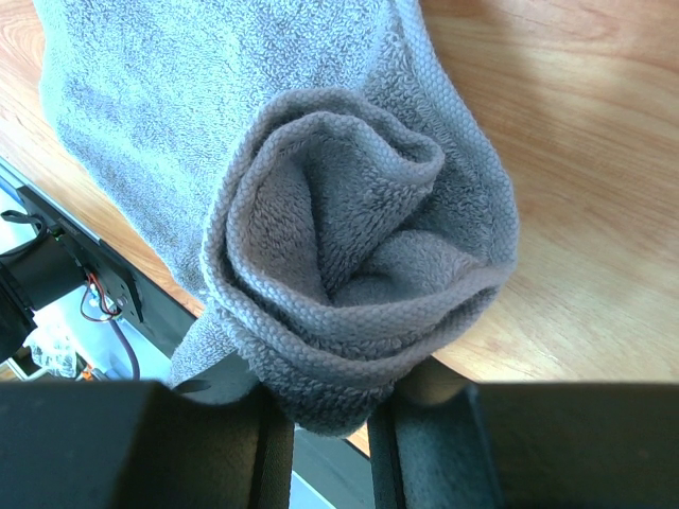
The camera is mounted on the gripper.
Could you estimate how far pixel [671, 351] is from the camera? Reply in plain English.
The estimated depth of pixel [671, 351] from the camera is 11.4 centimeters.
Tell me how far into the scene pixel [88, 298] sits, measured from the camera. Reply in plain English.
The estimated depth of pixel [88, 298] from the camera is 46.9 centimeters.
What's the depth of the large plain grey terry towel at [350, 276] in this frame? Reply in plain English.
The large plain grey terry towel at [350, 276] lies at roughly 11.0 centimeters from the camera.
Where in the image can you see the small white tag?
No small white tag in view, so I can't say.
